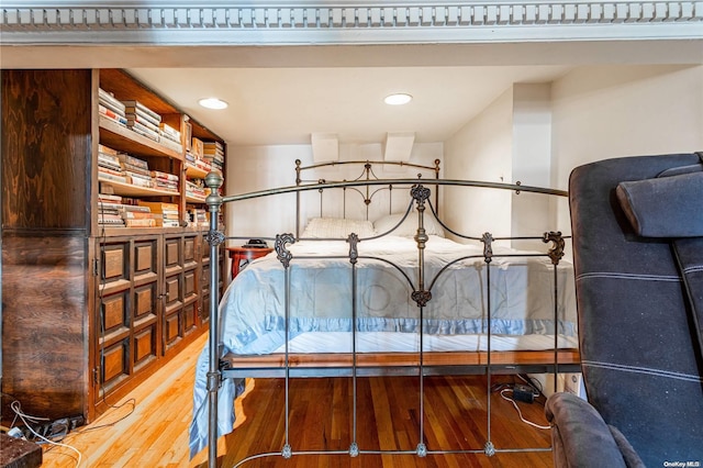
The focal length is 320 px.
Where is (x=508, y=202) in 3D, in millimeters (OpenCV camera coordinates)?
(1053, -211, 2150)

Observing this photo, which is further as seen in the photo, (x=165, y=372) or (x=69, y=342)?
(x=165, y=372)

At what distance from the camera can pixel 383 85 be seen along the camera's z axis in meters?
2.11

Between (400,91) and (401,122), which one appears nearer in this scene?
(400,91)

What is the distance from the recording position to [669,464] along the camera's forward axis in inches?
27.1

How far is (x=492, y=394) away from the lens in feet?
6.25

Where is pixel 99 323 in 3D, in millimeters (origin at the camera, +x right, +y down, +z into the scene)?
(-1328, 472, 1684)

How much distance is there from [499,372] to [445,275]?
0.41 metres

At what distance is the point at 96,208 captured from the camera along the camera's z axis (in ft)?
5.41

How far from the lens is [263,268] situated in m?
1.24

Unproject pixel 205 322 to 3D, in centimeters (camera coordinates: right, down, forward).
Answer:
(-134, 81, 294)

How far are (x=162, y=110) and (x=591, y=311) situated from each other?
2.92 metres

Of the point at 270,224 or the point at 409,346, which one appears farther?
the point at 270,224

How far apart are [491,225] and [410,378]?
125 centimetres

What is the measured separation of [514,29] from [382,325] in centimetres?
110

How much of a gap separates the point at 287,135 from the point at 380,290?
2.54 metres

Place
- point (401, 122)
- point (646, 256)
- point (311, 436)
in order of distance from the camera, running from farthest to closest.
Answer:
1. point (401, 122)
2. point (311, 436)
3. point (646, 256)

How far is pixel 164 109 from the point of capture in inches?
97.0

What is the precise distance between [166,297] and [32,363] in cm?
75

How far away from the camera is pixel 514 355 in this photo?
1.23 metres

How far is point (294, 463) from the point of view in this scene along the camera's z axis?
135 centimetres

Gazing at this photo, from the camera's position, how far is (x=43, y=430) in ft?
5.08

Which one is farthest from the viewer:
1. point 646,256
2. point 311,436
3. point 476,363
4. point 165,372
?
point 165,372
